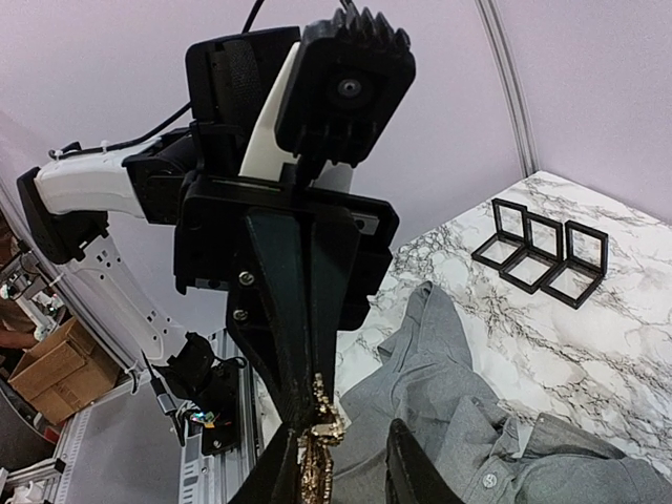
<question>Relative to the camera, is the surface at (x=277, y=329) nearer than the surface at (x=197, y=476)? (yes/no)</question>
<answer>Yes.</answer>
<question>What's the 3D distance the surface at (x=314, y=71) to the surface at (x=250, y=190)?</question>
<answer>6 centimetres.</answer>
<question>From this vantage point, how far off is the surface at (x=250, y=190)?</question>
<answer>14 centimetres.</answer>
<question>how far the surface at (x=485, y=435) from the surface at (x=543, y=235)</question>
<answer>38 centimetres.</answer>
